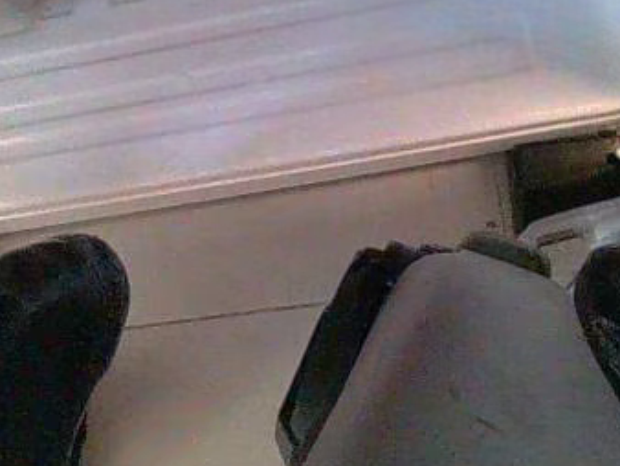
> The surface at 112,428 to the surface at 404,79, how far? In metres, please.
0.343 m
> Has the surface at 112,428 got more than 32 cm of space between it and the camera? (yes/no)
Yes
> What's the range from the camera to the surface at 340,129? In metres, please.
0.427 m
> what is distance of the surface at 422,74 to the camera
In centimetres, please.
41.8 cm
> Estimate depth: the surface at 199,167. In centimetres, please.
44.1 cm
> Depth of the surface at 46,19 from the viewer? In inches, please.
17.4 in
